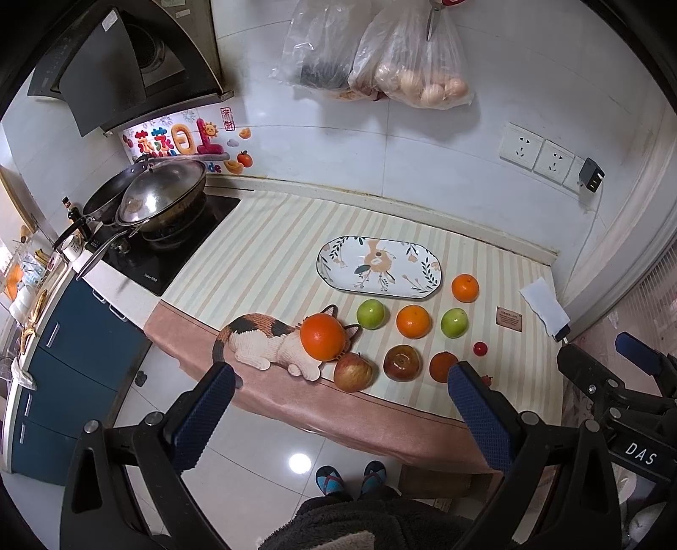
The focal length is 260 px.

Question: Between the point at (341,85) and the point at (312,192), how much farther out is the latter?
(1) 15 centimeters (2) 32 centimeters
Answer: 2

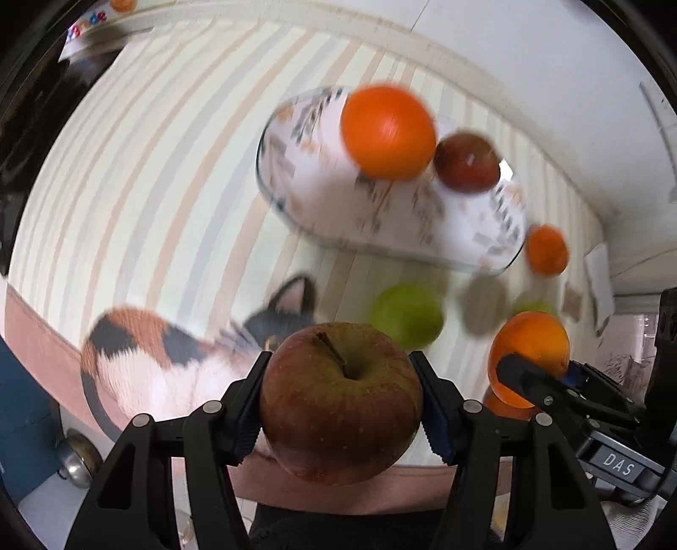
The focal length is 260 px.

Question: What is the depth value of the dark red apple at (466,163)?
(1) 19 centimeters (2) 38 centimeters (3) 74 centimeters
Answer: 1

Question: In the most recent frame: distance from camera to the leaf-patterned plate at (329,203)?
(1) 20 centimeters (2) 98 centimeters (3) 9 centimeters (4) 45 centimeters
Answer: 1

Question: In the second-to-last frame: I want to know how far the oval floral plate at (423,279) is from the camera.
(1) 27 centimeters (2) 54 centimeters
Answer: 2

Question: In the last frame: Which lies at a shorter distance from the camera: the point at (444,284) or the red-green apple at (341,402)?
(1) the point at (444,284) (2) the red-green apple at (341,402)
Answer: 2

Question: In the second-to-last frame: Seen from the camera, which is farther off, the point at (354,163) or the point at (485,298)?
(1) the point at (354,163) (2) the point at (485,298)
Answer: 1

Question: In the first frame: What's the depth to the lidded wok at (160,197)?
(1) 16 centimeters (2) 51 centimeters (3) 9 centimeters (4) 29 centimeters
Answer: 2

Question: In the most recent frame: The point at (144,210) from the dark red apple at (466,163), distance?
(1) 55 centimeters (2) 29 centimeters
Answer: 2

